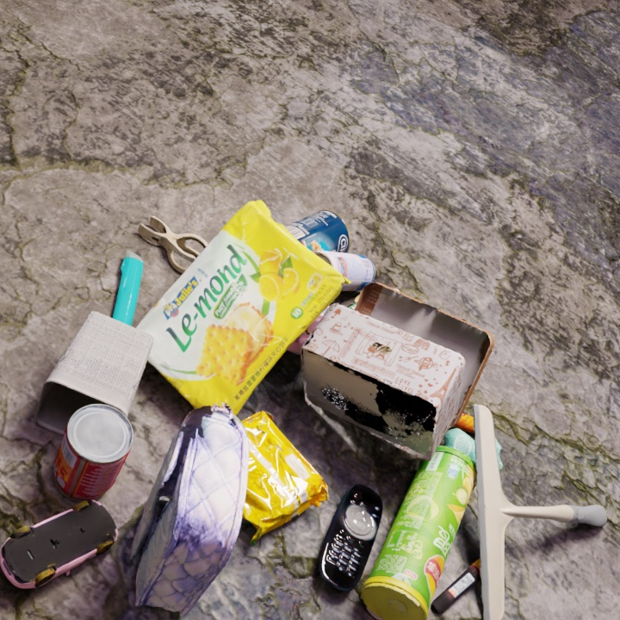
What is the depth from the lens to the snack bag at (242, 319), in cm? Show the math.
Edge pixels: (300, 242), (172, 386)
Real size across the view ~ 22.5 cm
Size in the image = sqrt((300 - 172)**2 + (386 - 242)**2) = 193 px
Focal length ~ 790 px
Distance from the camera = focal length * real size / size in the image = 790 * 22.5 / 193 = 92.1 cm
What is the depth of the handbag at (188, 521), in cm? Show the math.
Edge pixels: (229, 409), (148, 606)
Real size across the view ~ 19.8 cm
Size in the image = sqrt((229 - 148)**2 + (606 - 409)**2) = 213 px
Distance from the camera = focal length * real size / size in the image = 790 * 19.8 / 213 = 73.4 cm
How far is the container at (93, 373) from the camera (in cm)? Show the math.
Edge pixels: (110, 316), (60, 433)
Real size across the view ~ 13.8 cm
Size in the image = sqrt((110 - 60)**2 + (433 - 316)**2) = 127 px
Distance from the camera = focal length * real size / size in the image = 790 * 13.8 / 127 = 85.8 cm
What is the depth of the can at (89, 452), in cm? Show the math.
Edge pixels: (108, 404), (76, 500)
Real size across the view ~ 10.1 cm
Size in the image = sqrt((108 - 76)**2 + (500 - 404)**2) = 101 px
Distance from the camera = focal length * real size / size in the image = 790 * 10.1 / 101 = 79.0 cm
